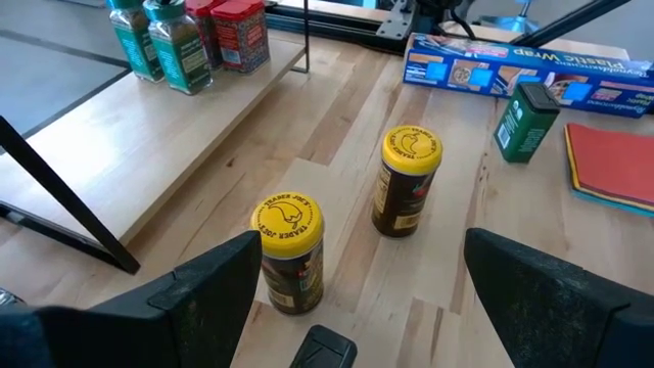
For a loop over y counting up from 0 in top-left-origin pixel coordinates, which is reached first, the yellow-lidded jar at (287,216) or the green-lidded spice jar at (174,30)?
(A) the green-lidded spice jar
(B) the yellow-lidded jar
A

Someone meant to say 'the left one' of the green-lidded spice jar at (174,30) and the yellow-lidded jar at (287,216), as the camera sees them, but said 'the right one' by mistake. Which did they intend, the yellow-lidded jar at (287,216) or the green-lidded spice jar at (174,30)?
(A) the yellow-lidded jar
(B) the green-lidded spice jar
B

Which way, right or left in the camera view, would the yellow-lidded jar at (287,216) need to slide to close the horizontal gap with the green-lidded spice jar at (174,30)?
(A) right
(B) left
B

